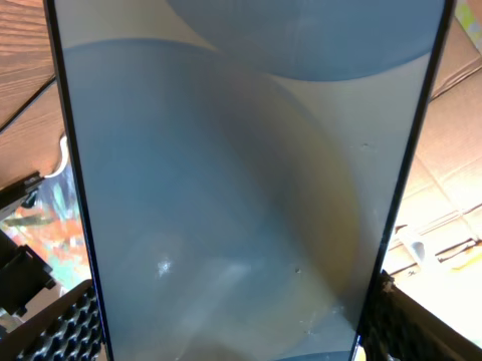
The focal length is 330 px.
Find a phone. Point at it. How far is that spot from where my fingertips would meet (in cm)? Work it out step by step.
Where the fingertips would meet: pixel (216, 296), depth ≈ 9.5 cm
Phone: pixel (244, 101), depth ≈ 6.6 cm
Forward = object depth - fingertip depth = 6.6 - 9.5 = -2.9 cm
Right of the fingertips ≈ 0.6 cm
Down from the fingertips ≈ -5.0 cm
Total distance = √(forward² + right² + down²) = √((-2.9)² + 0.6² + (-5.0)²) = 5.8 cm
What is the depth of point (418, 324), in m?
0.07
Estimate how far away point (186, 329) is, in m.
0.09
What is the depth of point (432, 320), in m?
0.07
